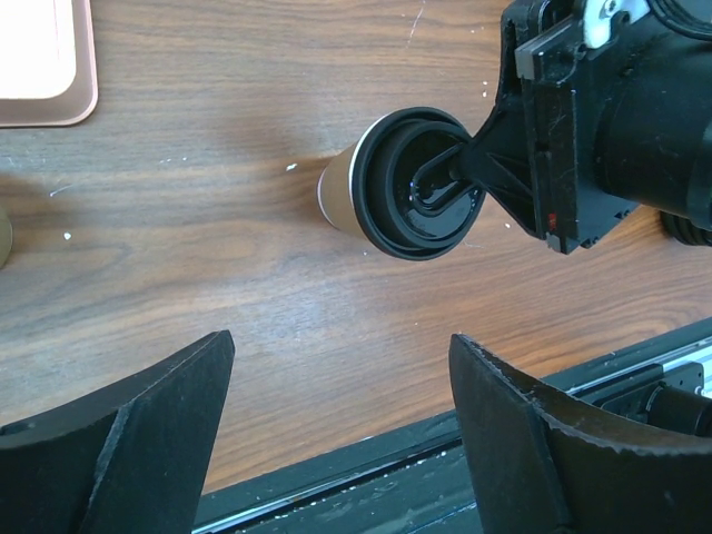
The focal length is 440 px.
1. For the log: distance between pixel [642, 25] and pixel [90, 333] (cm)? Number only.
31.8
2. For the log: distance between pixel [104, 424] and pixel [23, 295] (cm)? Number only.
24.2
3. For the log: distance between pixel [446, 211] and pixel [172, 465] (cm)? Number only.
19.5
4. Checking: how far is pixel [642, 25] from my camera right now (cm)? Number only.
13.6
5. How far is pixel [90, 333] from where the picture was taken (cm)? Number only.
27.3
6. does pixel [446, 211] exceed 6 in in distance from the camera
Yes
